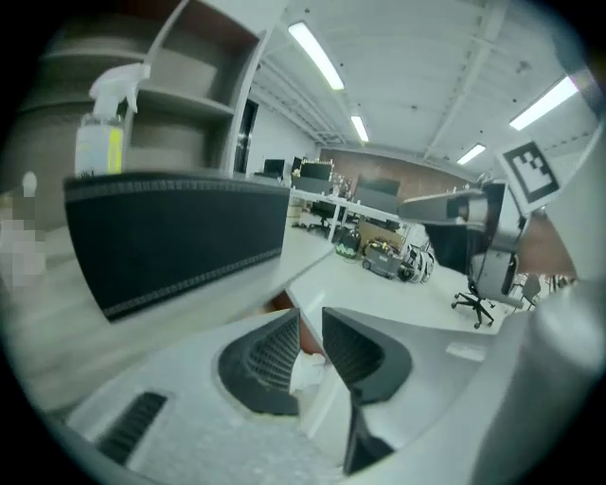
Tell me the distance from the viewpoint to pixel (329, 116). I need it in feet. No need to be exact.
10 ft
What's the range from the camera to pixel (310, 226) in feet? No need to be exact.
10 ft
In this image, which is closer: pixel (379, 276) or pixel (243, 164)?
Pixel (379, 276)
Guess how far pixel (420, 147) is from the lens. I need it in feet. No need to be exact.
10 ft
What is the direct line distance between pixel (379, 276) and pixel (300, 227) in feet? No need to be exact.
6 ft
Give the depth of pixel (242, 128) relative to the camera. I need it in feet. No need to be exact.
8 ft
